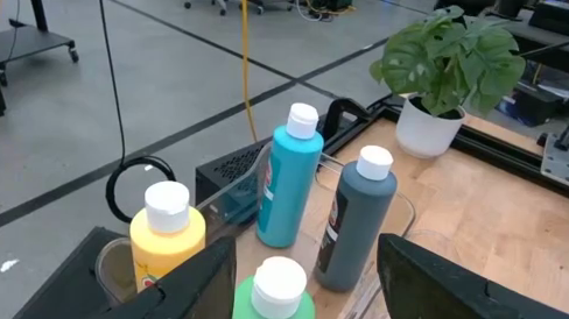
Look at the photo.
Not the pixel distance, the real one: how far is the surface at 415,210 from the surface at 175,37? 323.8 cm
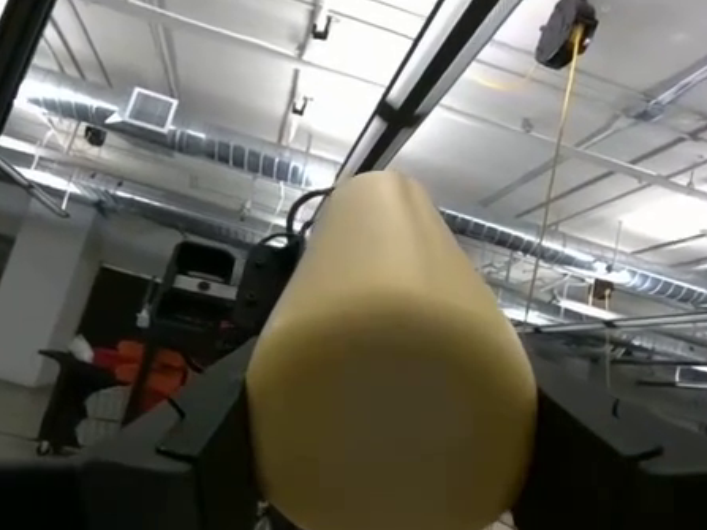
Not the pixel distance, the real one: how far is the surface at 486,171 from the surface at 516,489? 341.0 cm
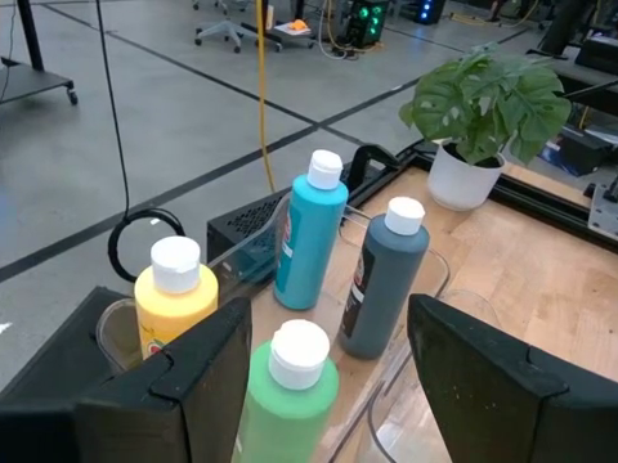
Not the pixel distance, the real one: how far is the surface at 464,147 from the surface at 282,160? 200.8 cm
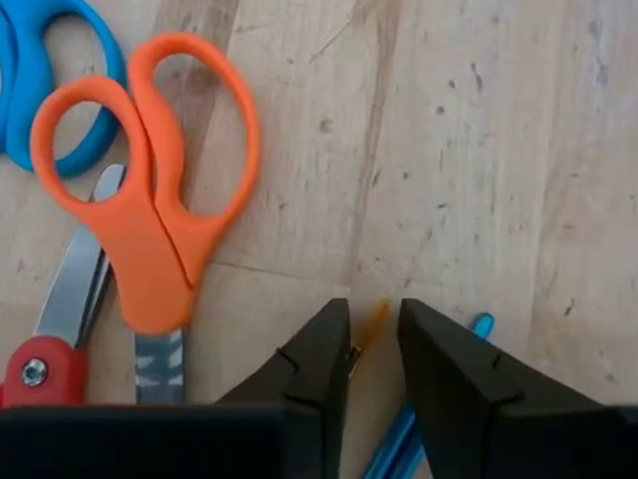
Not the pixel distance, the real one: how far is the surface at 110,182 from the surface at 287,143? 4.3 cm
